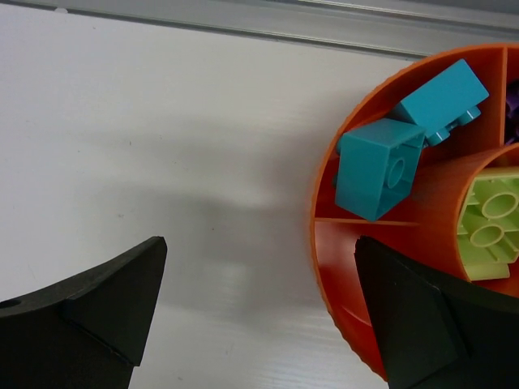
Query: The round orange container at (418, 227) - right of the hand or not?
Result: yep
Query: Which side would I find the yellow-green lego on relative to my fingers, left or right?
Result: right
